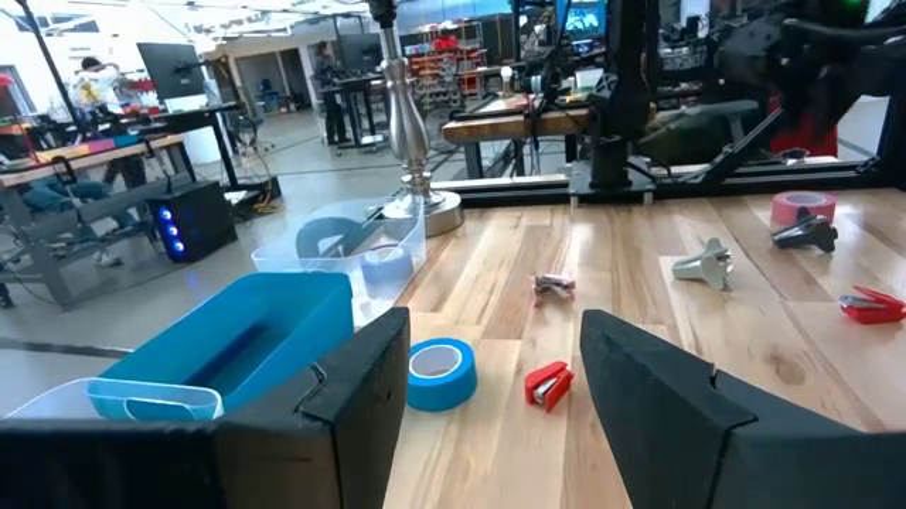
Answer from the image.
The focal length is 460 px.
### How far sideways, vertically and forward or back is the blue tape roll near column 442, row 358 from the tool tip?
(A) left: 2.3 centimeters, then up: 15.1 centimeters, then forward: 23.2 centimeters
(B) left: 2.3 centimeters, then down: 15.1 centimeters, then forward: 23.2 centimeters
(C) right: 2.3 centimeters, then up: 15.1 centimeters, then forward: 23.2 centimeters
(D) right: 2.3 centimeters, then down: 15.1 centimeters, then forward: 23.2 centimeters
(B) left: 2.3 centimeters, then down: 15.1 centimeters, then forward: 23.2 centimeters

